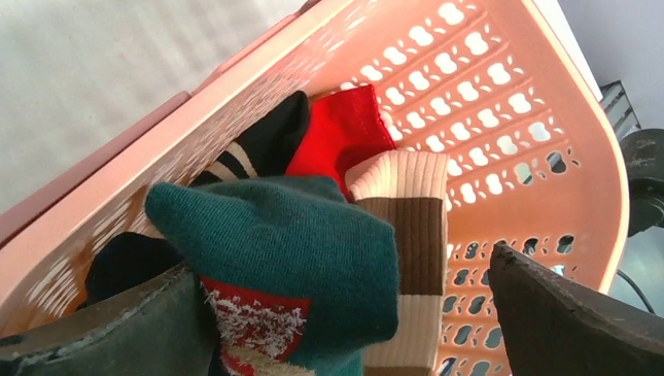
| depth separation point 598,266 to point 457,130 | 0.057 m |
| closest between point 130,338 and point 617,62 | Point 130,338 |
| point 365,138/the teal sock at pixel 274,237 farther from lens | Point 365,138 |
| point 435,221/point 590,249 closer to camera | Point 590,249 |
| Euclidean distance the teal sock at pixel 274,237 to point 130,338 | 0.040 m |
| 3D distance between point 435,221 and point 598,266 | 0.094 m |
